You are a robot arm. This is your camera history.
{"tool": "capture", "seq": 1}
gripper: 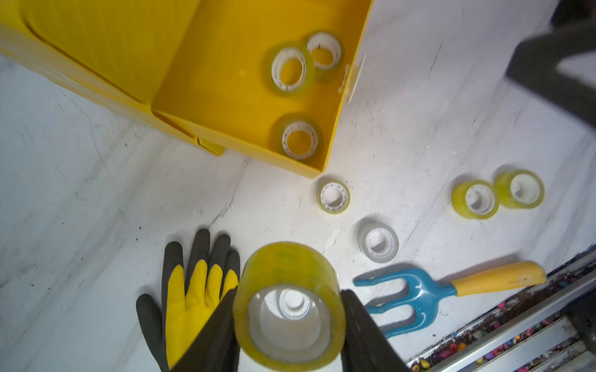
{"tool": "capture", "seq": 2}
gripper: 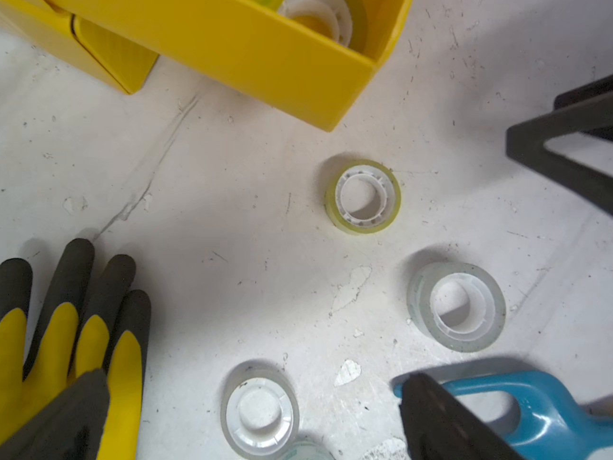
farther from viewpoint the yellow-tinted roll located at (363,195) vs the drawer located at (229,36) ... The yellow-tinted roll.
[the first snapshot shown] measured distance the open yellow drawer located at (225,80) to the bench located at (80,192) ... 28 cm.
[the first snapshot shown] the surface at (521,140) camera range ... 29 cm.
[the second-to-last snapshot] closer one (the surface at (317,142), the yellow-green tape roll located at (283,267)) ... The yellow-green tape roll located at (283,267).
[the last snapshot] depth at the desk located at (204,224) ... 21 cm.
